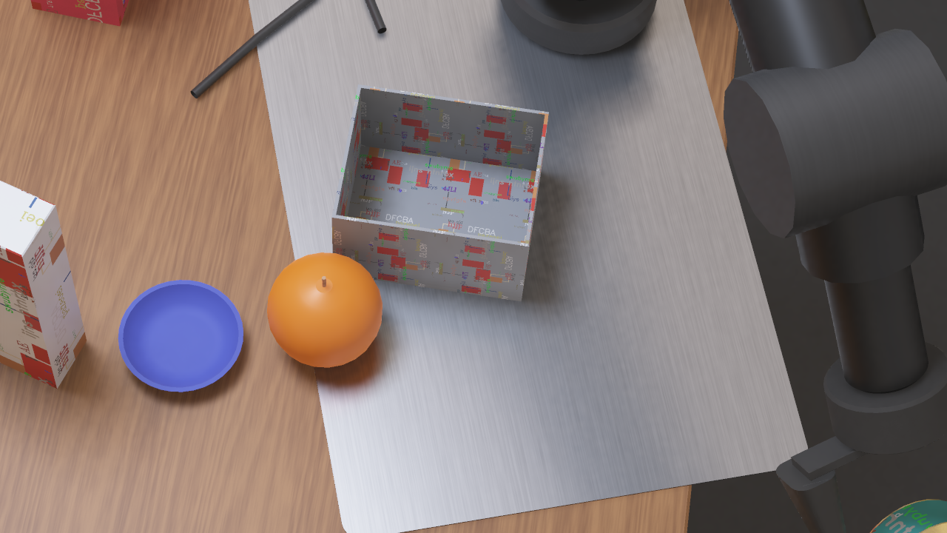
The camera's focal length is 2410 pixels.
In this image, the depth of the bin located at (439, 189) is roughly 1.6 meters.
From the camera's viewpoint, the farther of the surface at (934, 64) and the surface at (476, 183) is the surface at (476, 183).
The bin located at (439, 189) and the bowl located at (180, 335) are 0.2 meters apart.
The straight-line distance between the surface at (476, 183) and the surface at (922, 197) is 0.9 meters.
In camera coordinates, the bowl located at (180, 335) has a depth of 1.5 meters.
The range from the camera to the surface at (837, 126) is 1.2 meters.
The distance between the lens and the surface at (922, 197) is 2.3 meters.
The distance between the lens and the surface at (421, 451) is 1.5 meters.
